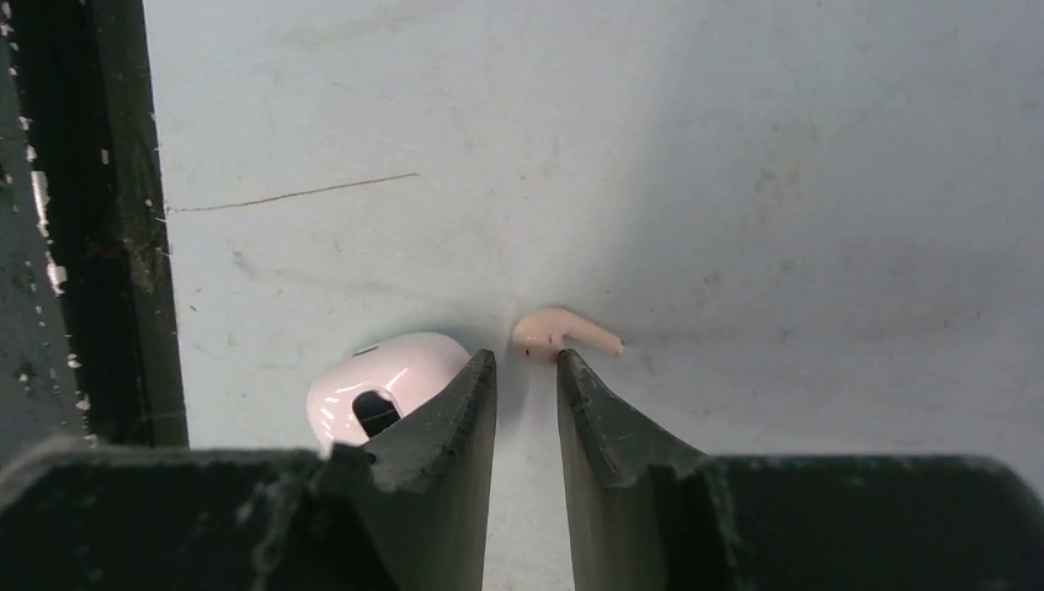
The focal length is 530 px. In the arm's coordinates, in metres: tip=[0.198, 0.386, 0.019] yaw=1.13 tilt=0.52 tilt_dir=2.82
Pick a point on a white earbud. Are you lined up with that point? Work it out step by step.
White earbud: pixel (400, 369)
Going straight down, the gripper lands at: (526, 342)
Gap right in the image ≈ -0.034 m
Gap up in the image ≈ -0.003 m
Image right, in the arm's axes = (cos(yaw), sin(yaw)) = (cos(1.13), sin(1.13)) = (0.427, 0.904)
Image up, in the arm's axes = (-sin(yaw), cos(yaw)) = (-0.904, 0.427)
Move = gap right · image right + gap up · image up = -0.034 · (0.427, 0.904) + (-0.003) · (-0.904, 0.427) = (-0.012, -0.032) m
Goal = tip + move = (0.198, 0.386) + (-0.012, -0.032) = (0.186, 0.354) m
Length of the move = √((-0.012)² + (-0.032)²) = 0.034 m
Lined up (within 0.02 m)? 0.034 ≥ 0.02, so no
